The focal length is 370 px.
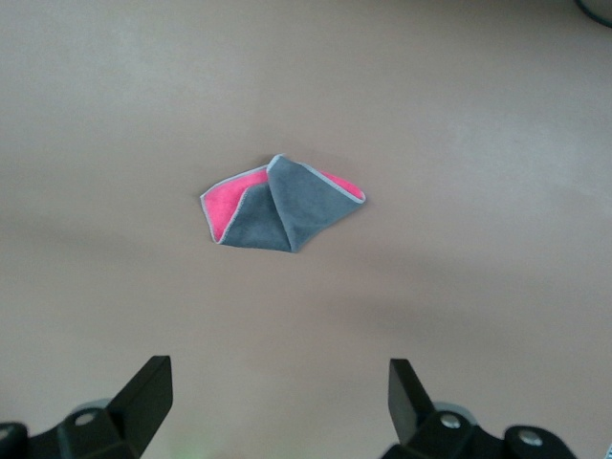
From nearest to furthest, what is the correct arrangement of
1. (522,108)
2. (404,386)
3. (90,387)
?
(404,386), (522,108), (90,387)

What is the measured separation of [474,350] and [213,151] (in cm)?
53.2

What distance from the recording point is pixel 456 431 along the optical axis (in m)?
0.10

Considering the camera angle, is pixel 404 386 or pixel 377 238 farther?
pixel 377 238

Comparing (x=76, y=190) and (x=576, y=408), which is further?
(x=576, y=408)

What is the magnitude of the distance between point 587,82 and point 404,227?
13.10 inches

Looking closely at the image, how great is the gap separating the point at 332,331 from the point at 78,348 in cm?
41.6

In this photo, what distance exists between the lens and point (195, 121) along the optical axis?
532 mm

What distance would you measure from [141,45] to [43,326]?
46.2cm

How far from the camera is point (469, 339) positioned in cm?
61.5

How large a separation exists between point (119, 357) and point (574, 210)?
767 millimetres

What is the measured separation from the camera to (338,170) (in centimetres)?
55.3

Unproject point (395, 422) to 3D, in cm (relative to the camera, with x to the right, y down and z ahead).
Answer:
(3.2, 7.0, 13.5)

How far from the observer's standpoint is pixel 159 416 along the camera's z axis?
0.14 m

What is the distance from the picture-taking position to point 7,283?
1.880 feet

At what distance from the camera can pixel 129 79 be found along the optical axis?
1.692ft

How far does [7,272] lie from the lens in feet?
1.87

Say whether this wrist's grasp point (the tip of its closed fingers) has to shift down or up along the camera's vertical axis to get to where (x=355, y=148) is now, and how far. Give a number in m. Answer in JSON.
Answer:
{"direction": "up", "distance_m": 0.181}

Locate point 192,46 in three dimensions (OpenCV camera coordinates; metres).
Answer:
(-0.160, -0.256, 0.509)

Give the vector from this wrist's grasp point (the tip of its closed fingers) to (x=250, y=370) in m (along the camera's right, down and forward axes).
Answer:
(-0.087, 0.174, 0.454)

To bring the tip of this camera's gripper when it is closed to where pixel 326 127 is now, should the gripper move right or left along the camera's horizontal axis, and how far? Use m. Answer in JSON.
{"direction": "right", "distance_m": 0.037}

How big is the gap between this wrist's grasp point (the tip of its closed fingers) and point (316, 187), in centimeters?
39.4

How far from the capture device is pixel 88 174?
54.2 cm

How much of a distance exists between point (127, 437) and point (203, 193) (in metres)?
0.47

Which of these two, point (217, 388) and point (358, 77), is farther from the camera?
point (217, 388)

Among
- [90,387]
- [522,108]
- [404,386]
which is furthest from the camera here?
[90,387]

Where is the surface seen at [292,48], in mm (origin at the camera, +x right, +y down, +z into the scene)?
(-23, -255, 513)
